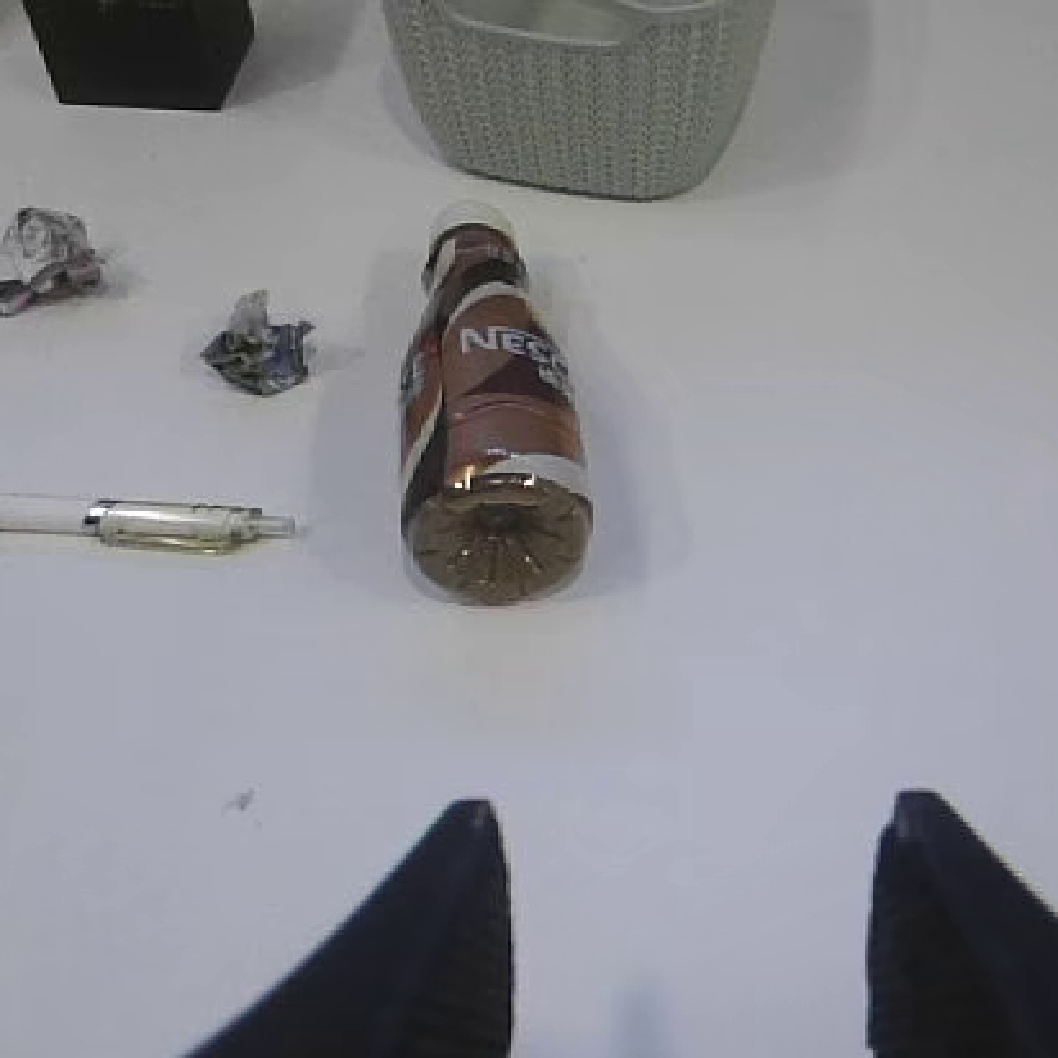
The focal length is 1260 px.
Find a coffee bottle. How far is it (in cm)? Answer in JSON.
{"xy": [486, 409], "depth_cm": 37.7}
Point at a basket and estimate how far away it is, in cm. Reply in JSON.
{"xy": [576, 104], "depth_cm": 49.6}
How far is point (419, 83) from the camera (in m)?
0.515
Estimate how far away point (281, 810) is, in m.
0.358
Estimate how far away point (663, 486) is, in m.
0.441
